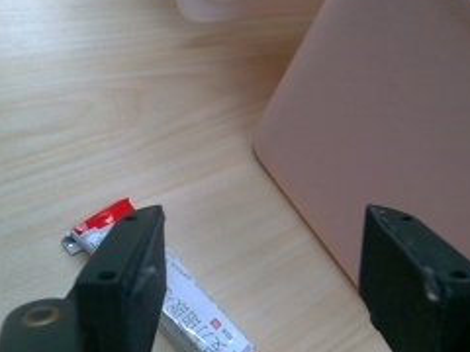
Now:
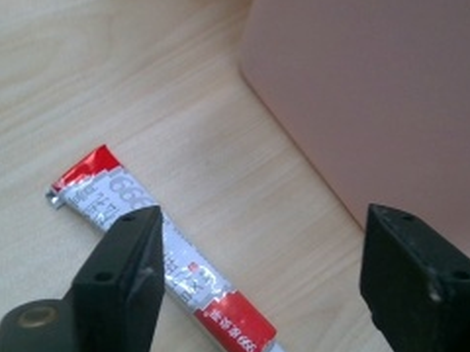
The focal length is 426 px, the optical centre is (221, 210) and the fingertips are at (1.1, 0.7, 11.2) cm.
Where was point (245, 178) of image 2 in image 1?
[258, 247]
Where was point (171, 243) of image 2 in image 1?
[193, 296]
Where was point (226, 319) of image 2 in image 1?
out of view
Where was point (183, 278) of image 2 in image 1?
[206, 334]
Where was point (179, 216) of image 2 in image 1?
[198, 274]
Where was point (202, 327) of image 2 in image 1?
out of view
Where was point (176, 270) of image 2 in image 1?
[199, 324]
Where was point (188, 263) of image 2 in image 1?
[211, 319]
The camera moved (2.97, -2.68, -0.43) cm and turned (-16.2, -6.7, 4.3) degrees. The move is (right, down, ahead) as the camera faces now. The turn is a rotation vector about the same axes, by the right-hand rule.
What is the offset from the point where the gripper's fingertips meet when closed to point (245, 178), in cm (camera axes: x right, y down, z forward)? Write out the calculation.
Same point in image 1: (258, 247)
Lens distortion: small
Without the rotation = (258, 247) rotated by (16.2, 6.7, -4.3) degrees = (308, 120)
Disparity in x = 308 - 245 = 63 px
Pixels from centre = 308 - 221 = 87 px
Depth = (focal length * move right - pixels from centre * move ahead) / disparity = (426 * 2.97 - 87 * (-0.43)) / 63 = (1265.22 - (-37.41)) / 63 = 1302.63 / 63 = 20.7 cm
Right of the camera = (x - centre x) * depth / focal length = (245 - 221) * 20.7 / 426 = 1.2 cm
Down from the camera = (y - centre y) * depth / focal length = (178 - 210) * 20.7 / 426 = -1.6 cm
Offset = (right, down, depth) - fingertips = (1.2, -1.6, 20.7) - (1.1, 0.7, 11.2) = (0.1, -2.3, 9.5) cm
Between the fingers? no
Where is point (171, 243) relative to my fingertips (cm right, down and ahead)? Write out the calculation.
Same point in image 1: (193, 296)
Lens distortion: small
Without the rotation = (193, 296) rotated by (16.2, 6.7, -4.3) degrees = (245, 174)
Disparity in x = 245 - 171 = 74 px
Pixels from centre = 245 - 221 = 24 px
Depth = (focal length * move right - pixels from centre * move ahead) / disparity = (426 * 2.97 - 24 * (-0.43)) / 74 = (1265.22 - (-10.32)) / 74 = 1275.54 / 74 = 17.2 cm
Right of the camera = (x - centre x) * depth / focal length = (171 - 221) * 17.2 / 426 = -2.0 cm
Down from the camera = (y - centre y) * depth / focal length = (243 - 210) * 17.2 / 426 = 1.3 cm
Offset = (right, down, depth) - fingertips = (-2.0, 1.3, 17.2) - (1.1, 0.7, 11.2) = (-3.1, 0.6, 6.0) cm
Between the fingers? no
